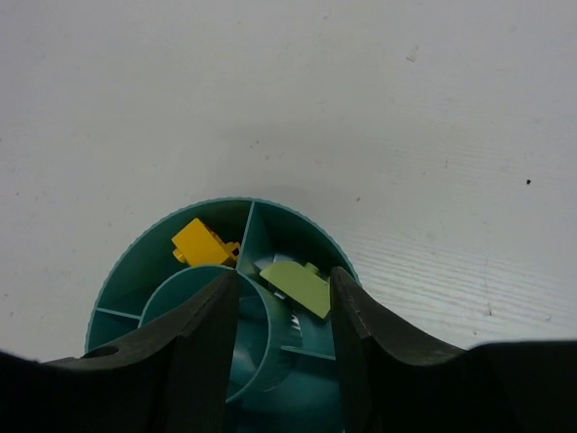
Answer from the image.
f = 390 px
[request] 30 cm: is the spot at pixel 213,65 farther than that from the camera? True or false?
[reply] True
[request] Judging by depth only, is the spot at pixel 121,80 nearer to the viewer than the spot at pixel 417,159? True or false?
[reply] False
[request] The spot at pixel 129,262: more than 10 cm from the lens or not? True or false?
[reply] True
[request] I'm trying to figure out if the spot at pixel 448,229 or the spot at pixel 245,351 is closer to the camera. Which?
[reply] The spot at pixel 245,351
